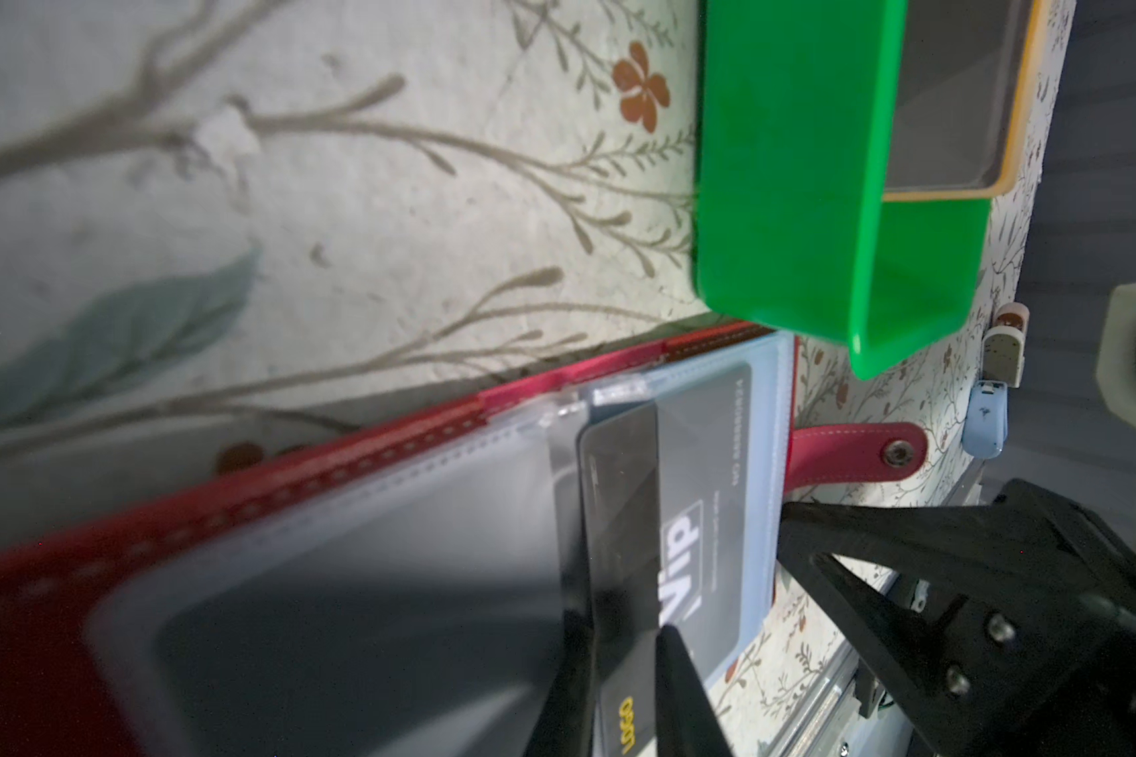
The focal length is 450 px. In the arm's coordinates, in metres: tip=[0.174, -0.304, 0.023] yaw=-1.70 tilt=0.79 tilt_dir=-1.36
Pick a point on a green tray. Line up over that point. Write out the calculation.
Green tray: at (828, 263)
Spot straight below the gripper: (611, 650)
Error right in the picture ≈ 0.025 m
Error up in the picture ≈ 0.075 m
Picture right, in the arm's axes = (cos(yaw), sin(yaw)) = (cos(-1.70), sin(-1.70)) = (-0.129, -0.992)
Picture up, in the arm's axes = (-sin(yaw), cos(yaw)) = (0.992, -0.129)
Move = error right * picture right + error up * picture up = 0.025 * (-0.129, -0.992) + 0.075 * (0.992, -0.129) = (0.071, -0.034) m
Goal = tip + move = (0.174, -0.304) + (0.071, -0.034) = (0.245, -0.338) m
Distance to move = sqrt(0.071^2 + (-0.034)^2) = 0.079 m
Lined up already (within 0.02 m)? 0.079 >= 0.02, so no
